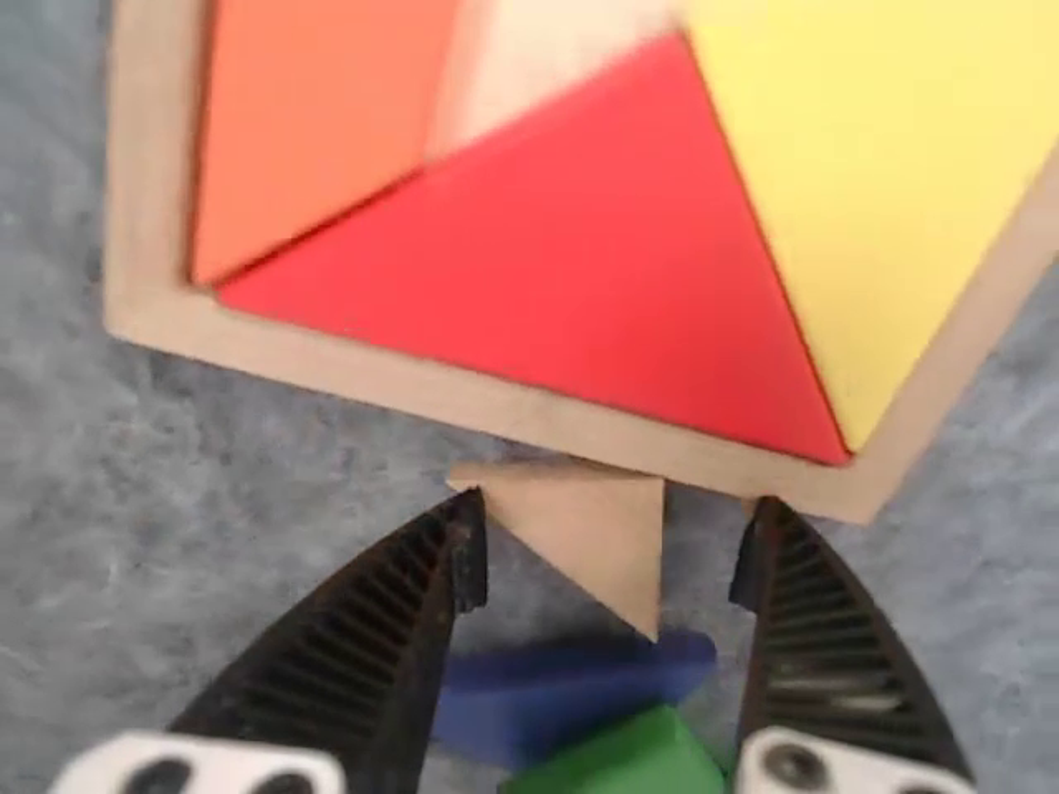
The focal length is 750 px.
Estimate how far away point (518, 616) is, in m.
0.144
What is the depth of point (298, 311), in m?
0.100
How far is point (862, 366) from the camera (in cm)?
11.1
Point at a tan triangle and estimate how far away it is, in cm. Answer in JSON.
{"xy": [589, 531], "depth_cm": 12.2}
